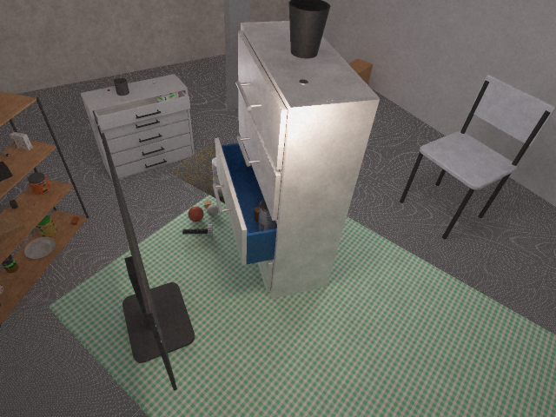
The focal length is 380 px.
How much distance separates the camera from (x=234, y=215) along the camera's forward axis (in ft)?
3.370

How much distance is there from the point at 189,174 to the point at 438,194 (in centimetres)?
192.5

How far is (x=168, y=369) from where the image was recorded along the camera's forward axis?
29.74 inches

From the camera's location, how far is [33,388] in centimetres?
163.8

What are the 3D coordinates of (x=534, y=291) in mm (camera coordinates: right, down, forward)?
(1489, 481, 2180)

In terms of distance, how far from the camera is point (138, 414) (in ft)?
5.227

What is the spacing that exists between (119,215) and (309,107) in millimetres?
1991

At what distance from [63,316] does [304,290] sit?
0.717 meters

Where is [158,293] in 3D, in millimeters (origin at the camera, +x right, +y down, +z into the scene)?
(-367, 260, 1156)

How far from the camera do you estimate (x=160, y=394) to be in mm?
961

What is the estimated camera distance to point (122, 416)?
1585 mm

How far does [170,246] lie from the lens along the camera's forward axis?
1.299m

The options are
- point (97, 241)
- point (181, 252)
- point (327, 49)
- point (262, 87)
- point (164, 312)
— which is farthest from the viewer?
point (97, 241)

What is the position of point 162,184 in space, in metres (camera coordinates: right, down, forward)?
(-0.800, -0.166, 2.614)

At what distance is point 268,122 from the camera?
0.832m

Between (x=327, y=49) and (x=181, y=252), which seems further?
(x=181, y=252)

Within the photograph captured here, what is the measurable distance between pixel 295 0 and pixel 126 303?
3.085 feet

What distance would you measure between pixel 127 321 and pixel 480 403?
3.264 feet

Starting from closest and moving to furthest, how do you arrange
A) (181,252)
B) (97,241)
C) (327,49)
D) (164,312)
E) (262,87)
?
(262,87), (327,49), (164,312), (181,252), (97,241)

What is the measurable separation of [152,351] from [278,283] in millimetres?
395

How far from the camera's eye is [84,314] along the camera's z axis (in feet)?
3.610

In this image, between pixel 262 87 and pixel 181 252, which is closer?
pixel 262 87
